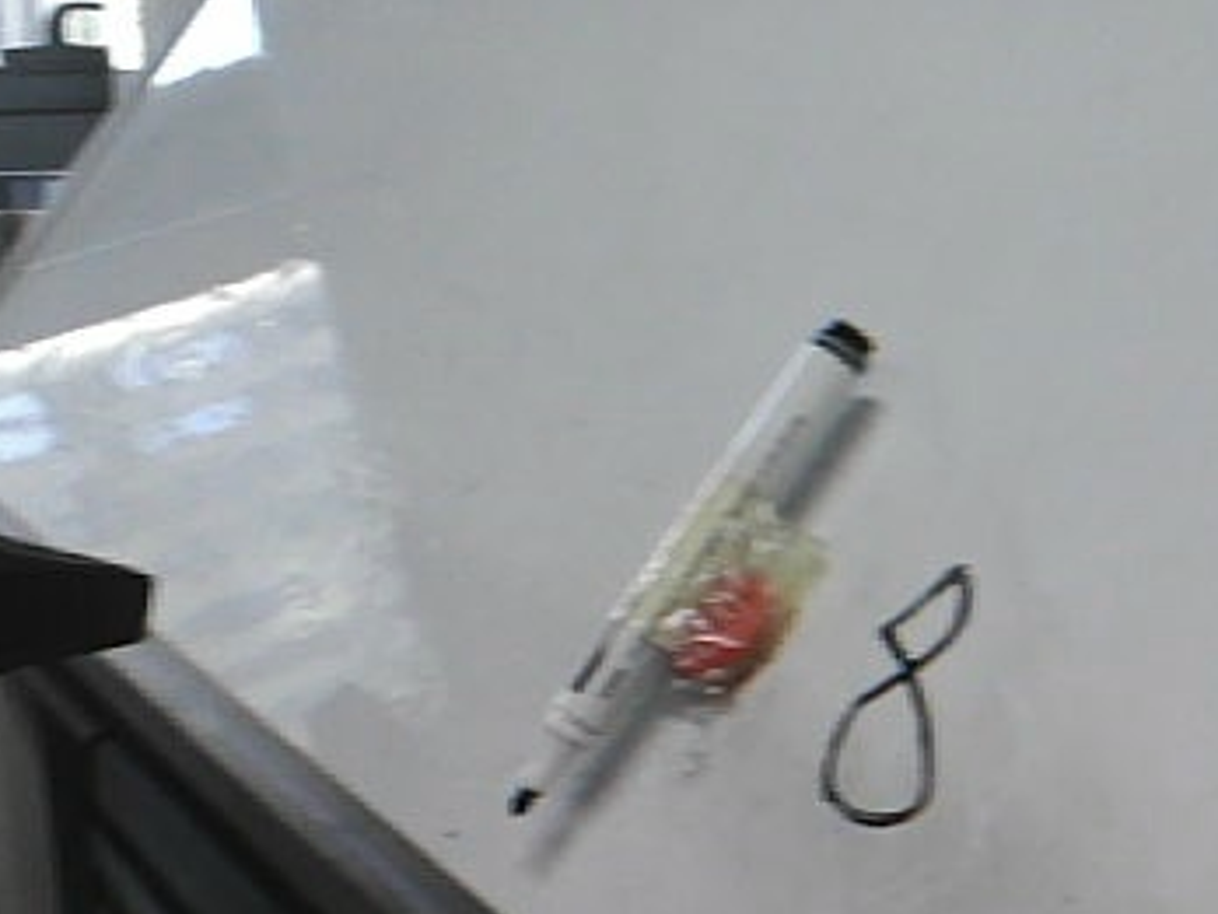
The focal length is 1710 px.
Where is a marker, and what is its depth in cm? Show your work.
Pixel: (792, 421)
Edges: (517, 813), (860, 335)
Span in pixels = √((860 − 517)² + (813 − 335)²) = 588 px
True span ≈ 14.8 cm
Distance from the camera = focal length × true span / span in pixels = 1710 × 14.8 / 588 = 43.0 cm
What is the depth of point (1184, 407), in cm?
36.0
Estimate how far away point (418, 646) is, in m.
0.50
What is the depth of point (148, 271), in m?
0.77
